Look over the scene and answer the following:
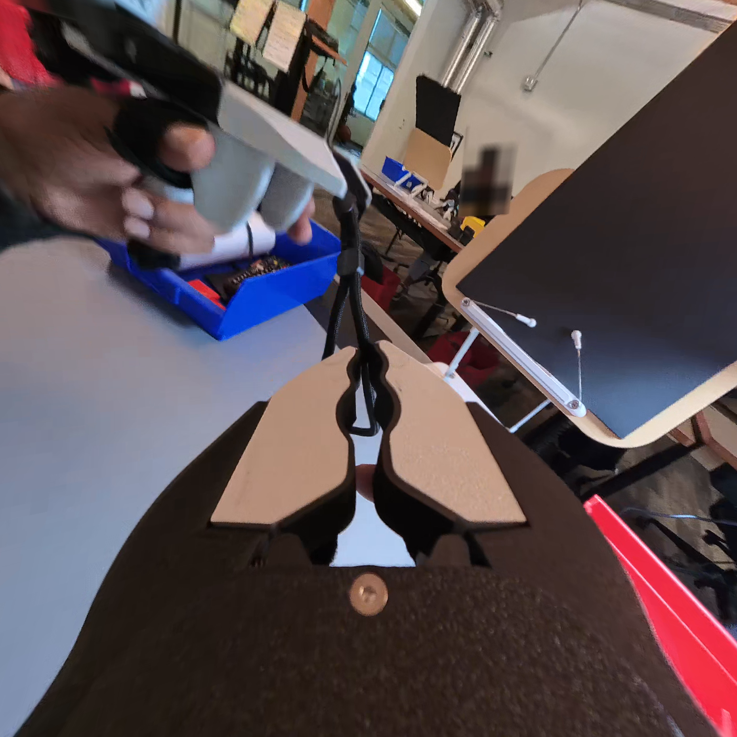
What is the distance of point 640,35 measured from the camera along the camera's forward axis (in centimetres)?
319.8

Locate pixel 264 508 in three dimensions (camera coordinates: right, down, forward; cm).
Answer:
(-2.2, 2.9, 6.6)

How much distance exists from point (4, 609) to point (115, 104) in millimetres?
275

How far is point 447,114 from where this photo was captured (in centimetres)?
166.1

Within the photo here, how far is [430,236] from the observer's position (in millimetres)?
1794

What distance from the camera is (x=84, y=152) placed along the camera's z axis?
0.15m

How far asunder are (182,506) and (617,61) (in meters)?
5.30

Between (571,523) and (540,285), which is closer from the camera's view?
(571,523)

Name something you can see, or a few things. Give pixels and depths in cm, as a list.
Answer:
- grey desk (91, 360): 30.8 cm

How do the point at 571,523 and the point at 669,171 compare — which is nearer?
the point at 571,523

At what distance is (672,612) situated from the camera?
328 millimetres

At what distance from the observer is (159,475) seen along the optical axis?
0.874ft

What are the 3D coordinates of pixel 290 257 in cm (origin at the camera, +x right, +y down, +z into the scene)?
(-15.1, -21.6, 61.8)

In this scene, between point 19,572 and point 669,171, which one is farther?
point 669,171

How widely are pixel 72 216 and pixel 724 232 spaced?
58.7cm

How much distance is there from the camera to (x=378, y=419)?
0.11 m

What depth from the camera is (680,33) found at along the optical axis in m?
3.02

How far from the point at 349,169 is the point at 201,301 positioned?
0.871 ft
